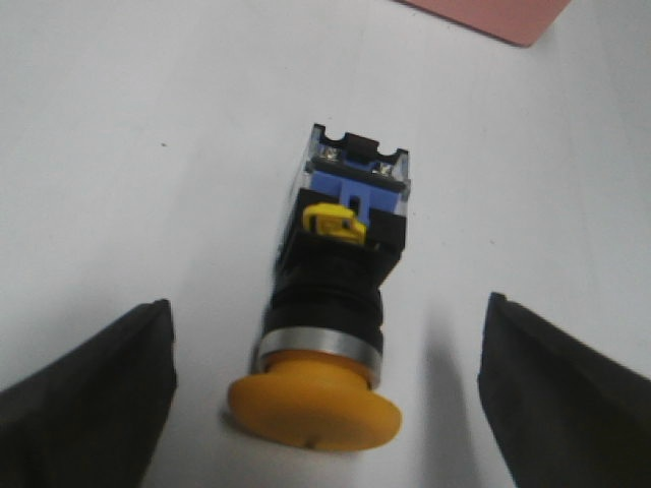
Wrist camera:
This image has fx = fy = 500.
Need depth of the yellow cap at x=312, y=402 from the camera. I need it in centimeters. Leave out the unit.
9.9
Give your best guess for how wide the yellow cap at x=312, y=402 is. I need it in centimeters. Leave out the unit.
3.6
